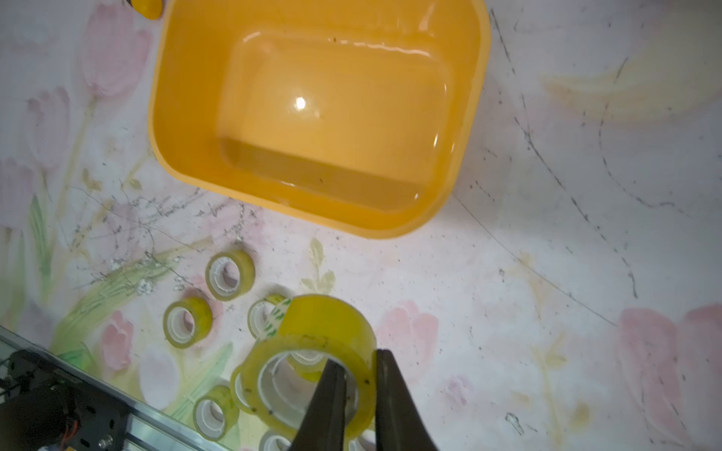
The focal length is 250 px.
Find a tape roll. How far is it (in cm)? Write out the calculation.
Position in the image: (229, 270)
Endpoints: (207, 284), (253, 263)
Apparent size = √((253 − 207)² + (284 − 263)²) = 51 px
Actual size ≈ 5.0 cm
Depth = focal length × actual size / apparent size = 250 × 5.0 / 51 = 24.5 cm
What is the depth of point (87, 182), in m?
0.32
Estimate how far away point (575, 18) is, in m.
0.20
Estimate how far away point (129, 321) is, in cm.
30.0
